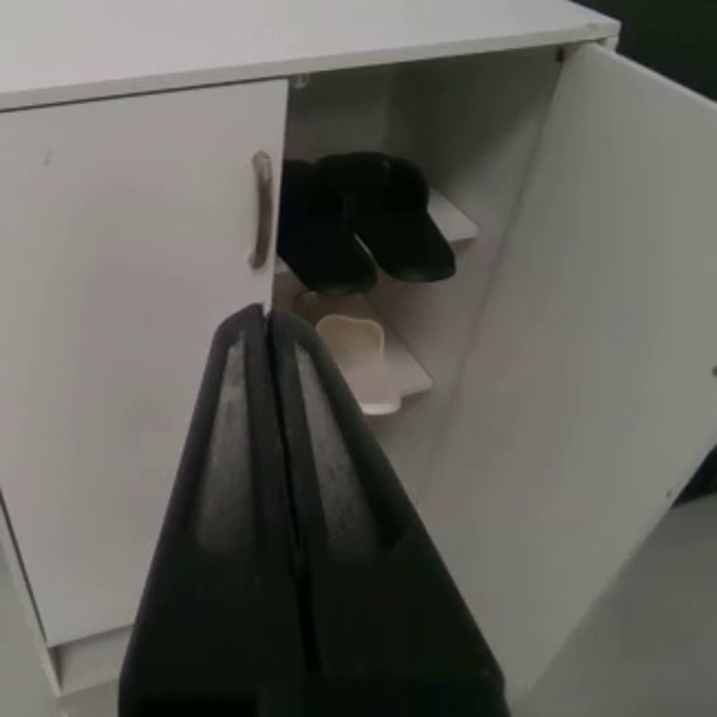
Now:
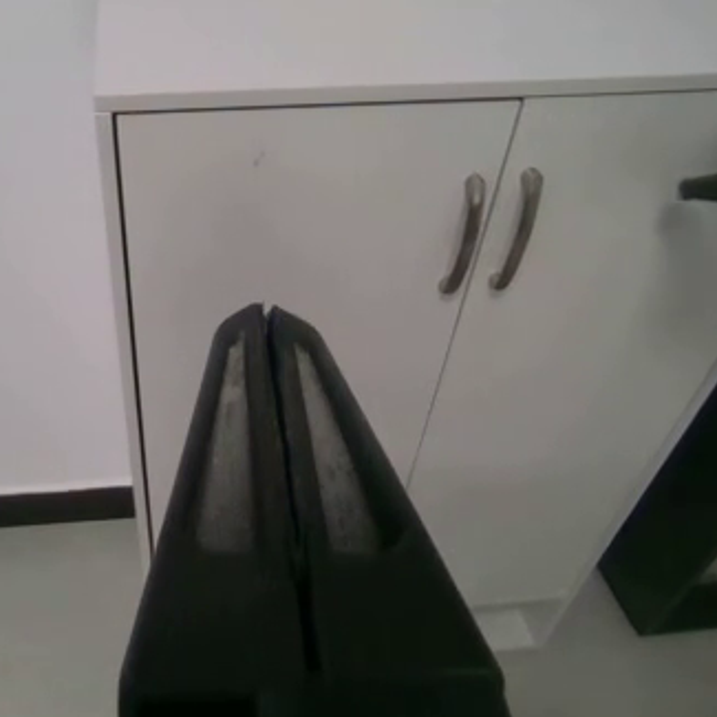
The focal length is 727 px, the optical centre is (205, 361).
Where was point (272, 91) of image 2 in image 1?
[46, 90]
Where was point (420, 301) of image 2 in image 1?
[234, 278]
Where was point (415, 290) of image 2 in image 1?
[227, 269]
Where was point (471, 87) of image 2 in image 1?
[240, 71]
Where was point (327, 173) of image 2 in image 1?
[118, 165]
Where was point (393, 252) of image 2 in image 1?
[200, 236]
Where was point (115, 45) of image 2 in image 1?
out of view
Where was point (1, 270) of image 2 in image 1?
out of view
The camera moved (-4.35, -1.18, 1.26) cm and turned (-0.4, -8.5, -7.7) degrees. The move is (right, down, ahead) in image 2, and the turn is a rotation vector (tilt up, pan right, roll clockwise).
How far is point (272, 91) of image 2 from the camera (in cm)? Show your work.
Match in image 1: (46, 90)
Lens distortion: small
With the camera's turn undone = (46, 90) rotated by (0.4, 8.5, 7.7) degrees = (193, 78)
Disparity in x = 193 - 272 = -79 px
Pixels from centre = 193 - 205 = -12 px
Depth = (focal length × move right - pixels from centre × move ahead) / disparity = (727 × (-4.35) - (-12) × 1.26) / (-79) = (-3162.45 - (-15.12)) / (-79) = -3147.33 / (-79) = 39.8 cm
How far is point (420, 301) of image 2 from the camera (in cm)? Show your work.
Match in image 1: (234, 278)
Lens distortion: small
With the camera's turn undone = (234, 278) rotated by (0.4, 8.5, 7.7) degrees = (355, 283)
Disparity in x = 355 - 420 = -65 px
Pixels from centre = 355 - 205 = 150 px
Depth = (focal length × move right - pixels from centre × move ahead) / disparity = (727 × (-4.35) - 150 × 1.26) / (-65) = (-3162.45 - 189) / (-65) = -3351.45 / (-65) = 51.6 cm
